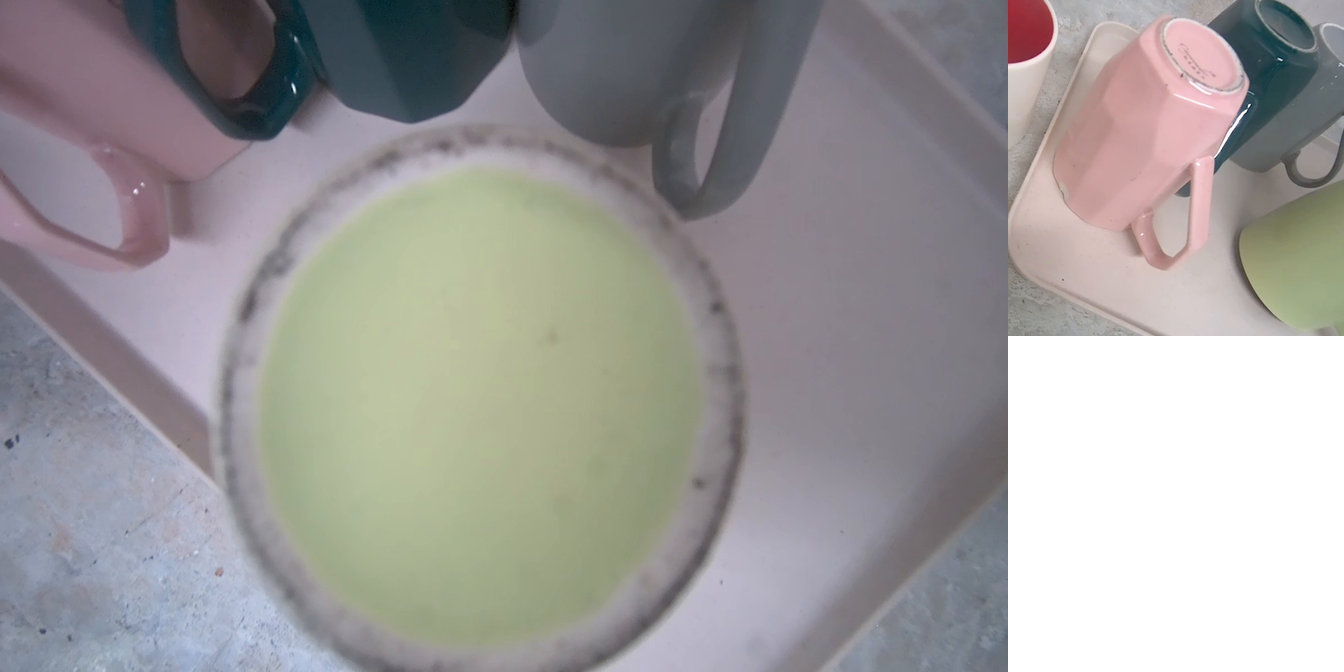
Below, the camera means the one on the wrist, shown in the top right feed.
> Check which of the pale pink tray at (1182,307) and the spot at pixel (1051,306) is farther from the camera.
the pale pink tray at (1182,307)
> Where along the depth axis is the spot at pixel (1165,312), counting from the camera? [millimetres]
approx. 217 mm
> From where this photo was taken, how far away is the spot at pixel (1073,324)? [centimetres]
approx. 17.7 cm
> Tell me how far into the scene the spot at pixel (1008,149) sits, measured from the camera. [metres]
approx. 0.206 m
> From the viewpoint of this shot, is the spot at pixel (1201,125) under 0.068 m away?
no
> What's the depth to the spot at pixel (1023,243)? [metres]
approx. 0.178 m
